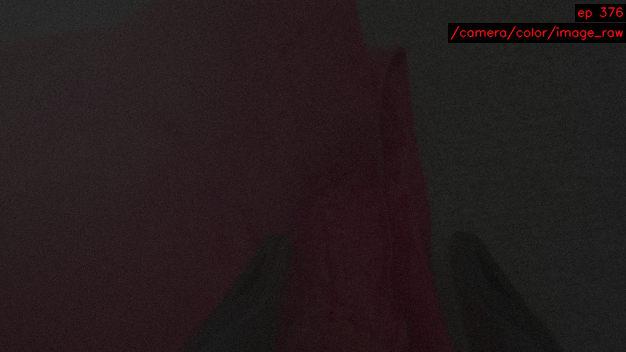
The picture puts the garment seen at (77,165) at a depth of 11.5 cm.
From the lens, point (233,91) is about 10.8 cm away.
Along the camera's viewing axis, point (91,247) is 10.9 cm out.
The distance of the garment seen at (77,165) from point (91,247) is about 2.3 cm.
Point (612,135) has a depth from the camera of 10.0 cm.
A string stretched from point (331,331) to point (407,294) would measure 2.0 cm.
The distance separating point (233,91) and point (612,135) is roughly 10.1 cm.
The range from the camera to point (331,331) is 9.1 cm.
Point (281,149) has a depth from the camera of 10.3 cm.
